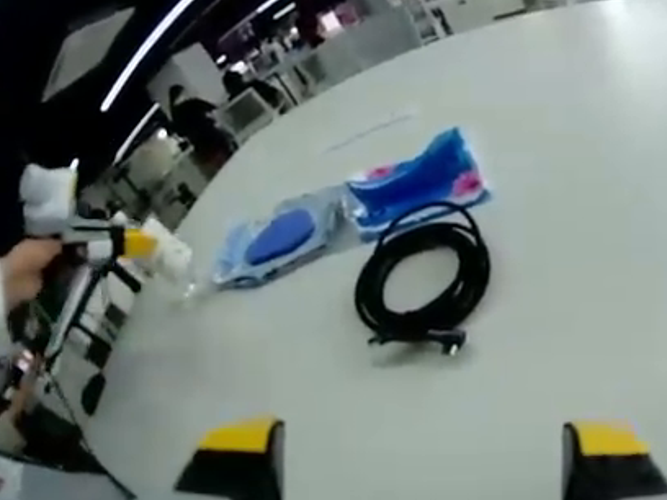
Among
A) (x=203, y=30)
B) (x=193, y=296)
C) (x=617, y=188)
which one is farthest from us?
(x=203, y=30)

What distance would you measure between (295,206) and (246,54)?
3642 millimetres

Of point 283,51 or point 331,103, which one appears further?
point 283,51

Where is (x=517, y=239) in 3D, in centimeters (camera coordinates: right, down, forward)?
(12.9, -0.9, 21.8)

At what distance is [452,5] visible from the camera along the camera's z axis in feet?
7.390

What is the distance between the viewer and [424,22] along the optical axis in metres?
2.405

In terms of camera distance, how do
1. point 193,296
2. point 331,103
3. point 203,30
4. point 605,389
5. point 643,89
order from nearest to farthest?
point 605,389 < point 643,89 < point 193,296 < point 331,103 < point 203,30

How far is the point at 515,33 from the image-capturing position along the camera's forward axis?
0.598 meters

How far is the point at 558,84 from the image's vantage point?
33.9 cm

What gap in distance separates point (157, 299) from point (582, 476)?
0.720 m

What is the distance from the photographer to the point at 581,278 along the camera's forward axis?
0.166 m

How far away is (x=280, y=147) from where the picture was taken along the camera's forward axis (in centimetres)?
82.4

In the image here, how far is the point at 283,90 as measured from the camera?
11.413 feet

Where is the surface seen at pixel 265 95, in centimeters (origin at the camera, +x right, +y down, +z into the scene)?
(-67.6, -138.4, 285.9)

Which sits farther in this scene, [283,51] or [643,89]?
[283,51]

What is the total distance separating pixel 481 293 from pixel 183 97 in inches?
156.16

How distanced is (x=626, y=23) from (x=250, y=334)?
0.865 m

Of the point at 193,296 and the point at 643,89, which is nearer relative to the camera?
the point at 643,89

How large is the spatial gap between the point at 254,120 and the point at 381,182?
9.456ft

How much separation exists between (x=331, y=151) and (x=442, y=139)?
30.7cm

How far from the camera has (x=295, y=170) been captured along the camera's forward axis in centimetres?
60.8

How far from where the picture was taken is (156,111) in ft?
17.248

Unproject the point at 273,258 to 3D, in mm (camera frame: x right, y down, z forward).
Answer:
(-71, 10, 404)
